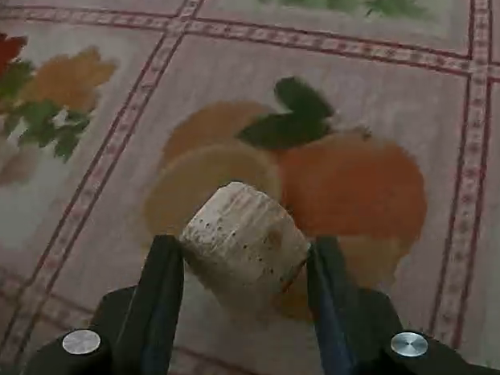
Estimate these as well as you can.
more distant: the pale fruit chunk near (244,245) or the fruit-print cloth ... The fruit-print cloth.
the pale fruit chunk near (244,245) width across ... 2.7 centimeters.
